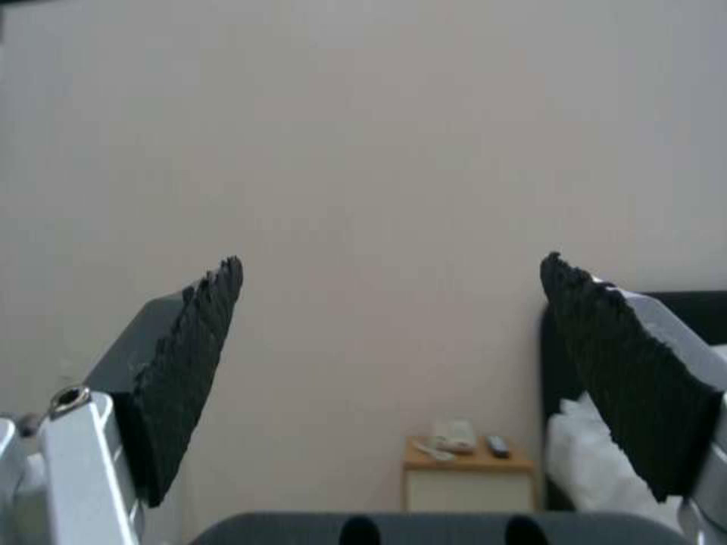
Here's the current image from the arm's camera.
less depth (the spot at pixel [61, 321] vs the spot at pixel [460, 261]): The spot at pixel [460, 261].
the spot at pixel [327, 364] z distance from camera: 1.52 m.
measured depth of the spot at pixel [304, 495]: 1.49 m.
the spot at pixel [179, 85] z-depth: 1.71 m.
